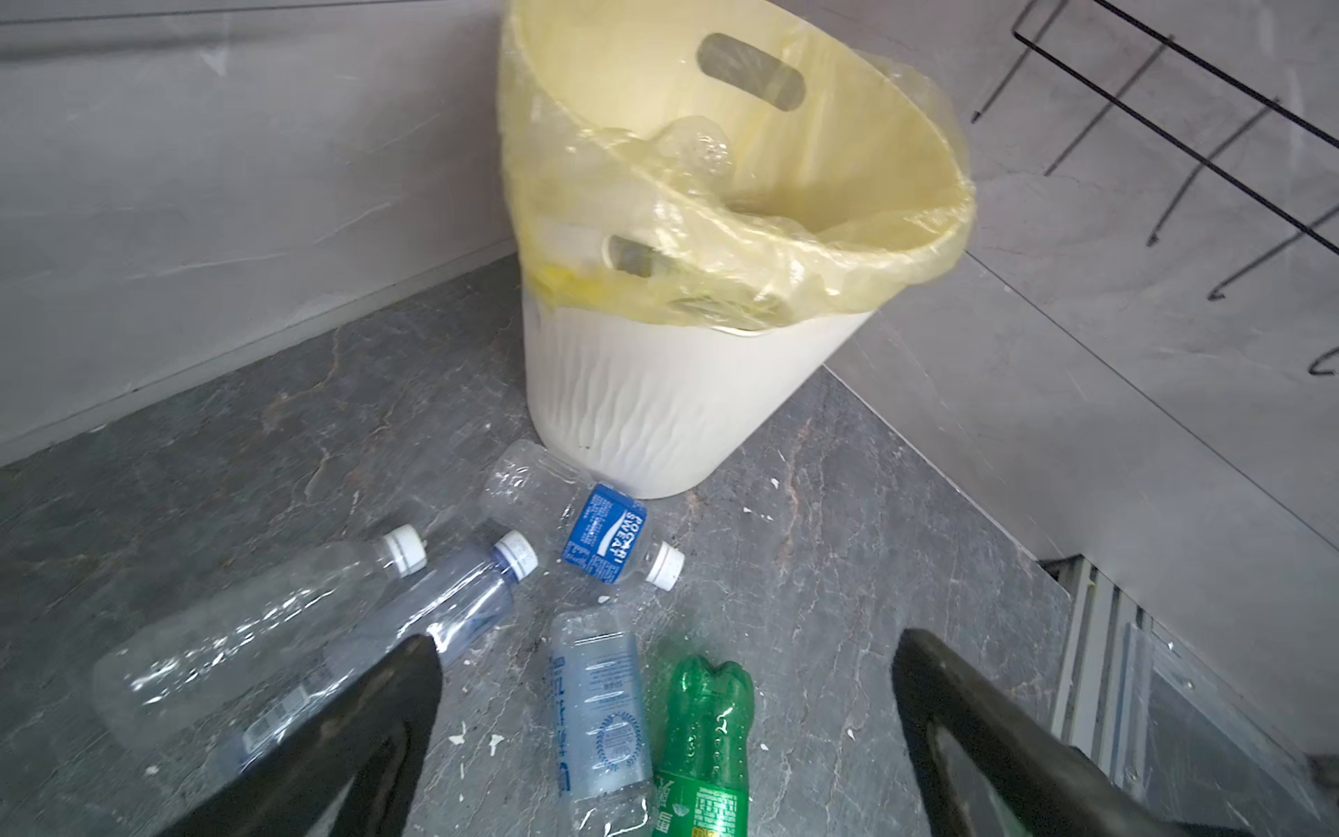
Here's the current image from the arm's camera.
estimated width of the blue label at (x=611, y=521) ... 46mm.
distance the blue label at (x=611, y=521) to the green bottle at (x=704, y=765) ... 157mm.
